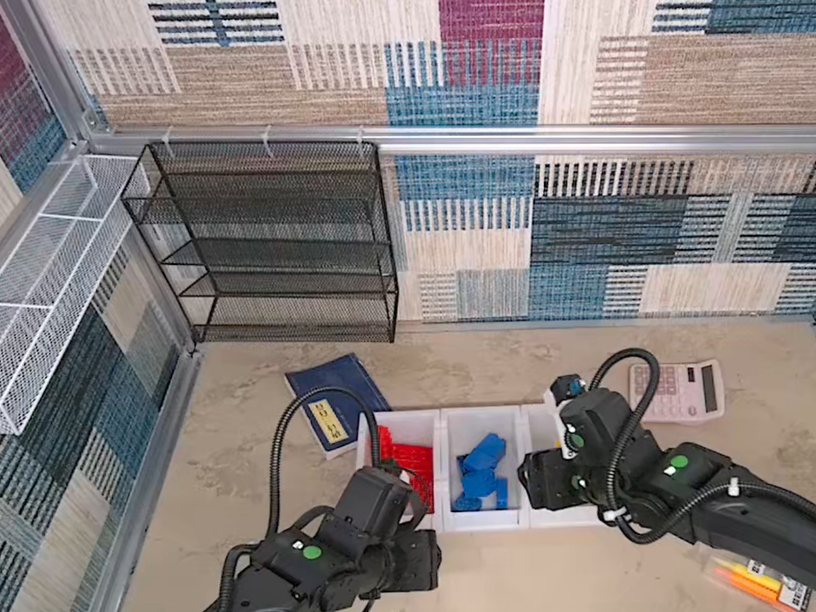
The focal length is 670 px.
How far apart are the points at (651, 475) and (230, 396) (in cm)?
78.6
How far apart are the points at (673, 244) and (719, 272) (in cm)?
11.4
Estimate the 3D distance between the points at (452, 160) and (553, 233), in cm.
21.6
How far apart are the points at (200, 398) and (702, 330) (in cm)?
89.2
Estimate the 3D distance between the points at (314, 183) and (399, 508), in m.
0.603
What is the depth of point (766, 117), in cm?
96.7
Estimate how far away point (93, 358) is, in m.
0.978
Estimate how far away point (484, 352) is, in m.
1.198
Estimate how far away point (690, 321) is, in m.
1.250
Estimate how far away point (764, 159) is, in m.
1.024
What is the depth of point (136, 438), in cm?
109.6
